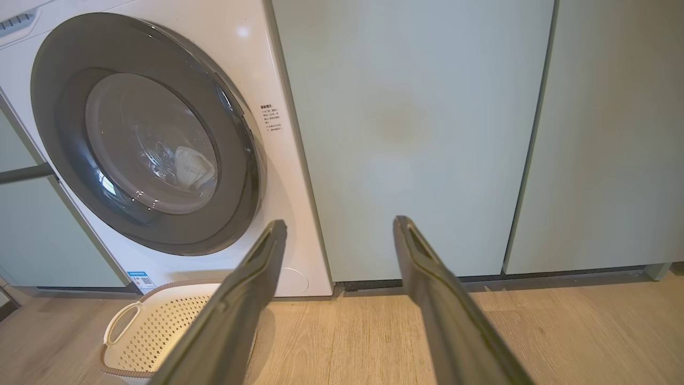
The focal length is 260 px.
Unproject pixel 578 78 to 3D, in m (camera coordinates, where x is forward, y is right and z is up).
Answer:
(0.407, 0.388, 0.185)

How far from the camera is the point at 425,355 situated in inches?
22.77

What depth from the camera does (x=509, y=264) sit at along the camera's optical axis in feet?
2.012

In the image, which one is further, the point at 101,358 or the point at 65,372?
the point at 65,372

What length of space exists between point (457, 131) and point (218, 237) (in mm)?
535

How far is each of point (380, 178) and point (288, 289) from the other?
0.416 metres

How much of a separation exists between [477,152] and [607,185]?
0.278 metres

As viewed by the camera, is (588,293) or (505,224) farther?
(588,293)

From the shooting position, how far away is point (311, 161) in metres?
0.518

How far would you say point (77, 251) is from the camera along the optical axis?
73.1 centimetres

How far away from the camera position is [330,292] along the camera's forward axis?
711mm

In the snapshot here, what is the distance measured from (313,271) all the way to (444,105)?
19.11 inches

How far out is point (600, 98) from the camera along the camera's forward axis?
418 mm

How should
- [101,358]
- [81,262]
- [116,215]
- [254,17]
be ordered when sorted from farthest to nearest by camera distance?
[81,262]
[116,215]
[101,358]
[254,17]

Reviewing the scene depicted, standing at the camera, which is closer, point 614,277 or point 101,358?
point 101,358

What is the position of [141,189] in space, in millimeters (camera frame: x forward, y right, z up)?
(624, -481, 6)

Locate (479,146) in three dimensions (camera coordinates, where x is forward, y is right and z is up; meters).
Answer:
(0.479, 0.256, 0.083)

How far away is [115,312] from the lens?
0.823 meters

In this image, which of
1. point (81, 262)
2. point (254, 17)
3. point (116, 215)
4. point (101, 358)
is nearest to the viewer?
point (254, 17)

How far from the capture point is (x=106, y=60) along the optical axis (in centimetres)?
43.8

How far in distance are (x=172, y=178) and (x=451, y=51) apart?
2.019ft

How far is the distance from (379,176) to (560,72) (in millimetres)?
342

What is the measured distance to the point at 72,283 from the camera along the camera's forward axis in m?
0.823
